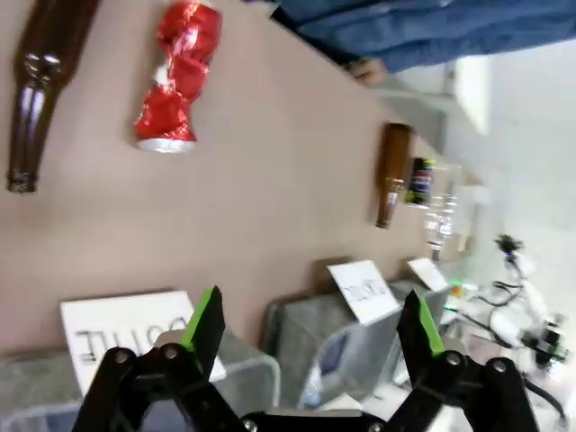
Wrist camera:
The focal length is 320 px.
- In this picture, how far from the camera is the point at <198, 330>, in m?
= 0.113
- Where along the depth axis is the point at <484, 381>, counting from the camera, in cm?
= 8.4
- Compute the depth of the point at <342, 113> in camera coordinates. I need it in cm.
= 46.4
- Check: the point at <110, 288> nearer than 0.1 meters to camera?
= No
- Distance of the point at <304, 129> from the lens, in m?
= 0.411
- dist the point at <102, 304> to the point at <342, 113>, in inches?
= 15.9
